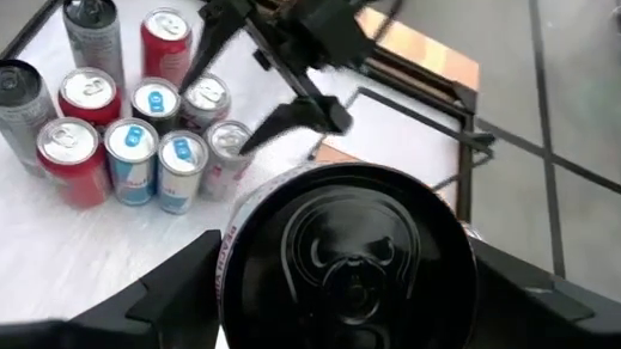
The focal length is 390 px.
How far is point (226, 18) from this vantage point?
303mm

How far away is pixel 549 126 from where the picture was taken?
2.23m

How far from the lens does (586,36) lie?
9.313 feet

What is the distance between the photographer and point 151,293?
0.07 meters

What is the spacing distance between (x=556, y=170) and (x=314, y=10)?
216.6 cm

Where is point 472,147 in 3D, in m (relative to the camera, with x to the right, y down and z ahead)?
(0.308, -0.051, 0.755)

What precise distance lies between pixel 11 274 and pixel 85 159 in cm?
17.6

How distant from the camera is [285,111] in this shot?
0.36 m

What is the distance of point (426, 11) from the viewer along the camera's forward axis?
2271 mm

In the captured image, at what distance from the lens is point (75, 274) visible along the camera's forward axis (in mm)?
440

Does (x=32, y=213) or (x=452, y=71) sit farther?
(x=452, y=71)

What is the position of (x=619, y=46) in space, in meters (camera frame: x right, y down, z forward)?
(2.250, -0.936, 2.940)

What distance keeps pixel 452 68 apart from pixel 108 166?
718 millimetres

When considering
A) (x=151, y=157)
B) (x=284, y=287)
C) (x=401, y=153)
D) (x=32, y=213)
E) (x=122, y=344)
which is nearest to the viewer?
(x=122, y=344)

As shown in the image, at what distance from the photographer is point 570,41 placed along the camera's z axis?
2.73 metres

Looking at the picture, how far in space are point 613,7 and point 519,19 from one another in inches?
47.14

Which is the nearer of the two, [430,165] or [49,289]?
[49,289]

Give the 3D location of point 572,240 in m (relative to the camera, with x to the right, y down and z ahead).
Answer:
(1.239, 0.316, 1.865)

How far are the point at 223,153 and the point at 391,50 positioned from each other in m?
0.50

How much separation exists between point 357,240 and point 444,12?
2559 millimetres

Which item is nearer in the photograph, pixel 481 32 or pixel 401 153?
pixel 401 153

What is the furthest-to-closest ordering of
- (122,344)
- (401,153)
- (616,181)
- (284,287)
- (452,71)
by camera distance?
1. (616,181)
2. (452,71)
3. (401,153)
4. (284,287)
5. (122,344)

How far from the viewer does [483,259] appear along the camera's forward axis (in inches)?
3.41
